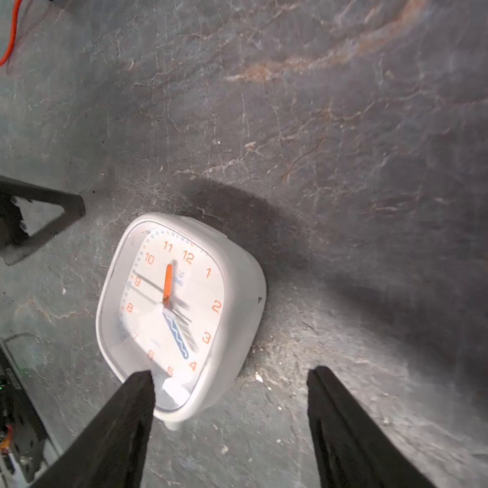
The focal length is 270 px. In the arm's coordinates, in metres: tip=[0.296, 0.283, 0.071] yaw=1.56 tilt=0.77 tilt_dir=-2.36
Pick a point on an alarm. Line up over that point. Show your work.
Alarm: at (183, 297)
Where the gripper would land: (296, 343)
Offset right in the picture ≈ -0.051 m
Offset up in the picture ≈ 0.021 m
Picture right, in the arm's axes = (cos(yaw), sin(yaw)) = (cos(1.56), sin(1.56)) = (0.011, 1.000)
Picture up, in the arm's axes = (-sin(yaw), cos(yaw)) = (-1.000, 0.011)
Move = offset right * picture right + offset up * picture up = -0.051 * (0.011, 1.000) + 0.021 * (-1.000, 0.011) = (-0.022, -0.051) m
Target = tip + move = (0.296, 0.283) + (-0.022, -0.051) = (0.274, 0.232) m
Distance to move = sqrt((-0.022)^2 + (-0.051)^2) = 0.056 m
Lined up before the move (within 0.02 m)? 0.056 >= 0.02, so no
